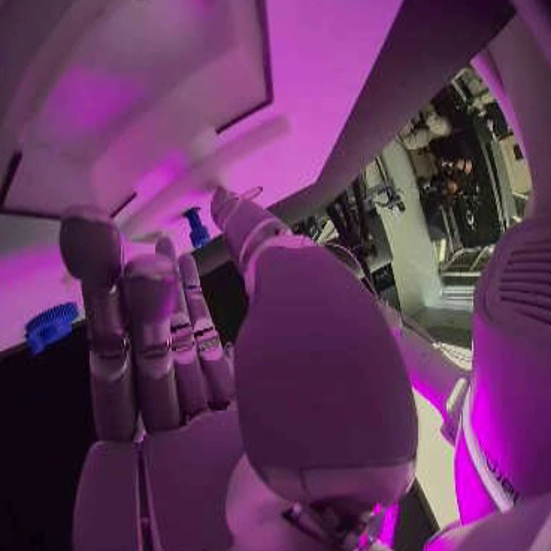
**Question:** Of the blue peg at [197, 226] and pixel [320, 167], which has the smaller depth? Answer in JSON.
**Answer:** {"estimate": "blue peg at [197, 226]"}

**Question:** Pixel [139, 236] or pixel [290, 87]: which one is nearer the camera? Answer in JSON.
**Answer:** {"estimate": "pixel [290, 87]"}

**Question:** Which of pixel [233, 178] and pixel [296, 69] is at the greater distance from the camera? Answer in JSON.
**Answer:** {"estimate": "pixel [233, 178]"}

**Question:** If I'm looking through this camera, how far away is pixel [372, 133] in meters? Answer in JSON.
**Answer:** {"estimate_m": 0.182}

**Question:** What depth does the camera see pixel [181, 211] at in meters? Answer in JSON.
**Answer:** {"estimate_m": 0.120}

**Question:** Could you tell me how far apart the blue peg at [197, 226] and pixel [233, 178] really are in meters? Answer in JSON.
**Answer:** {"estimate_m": 0.034}

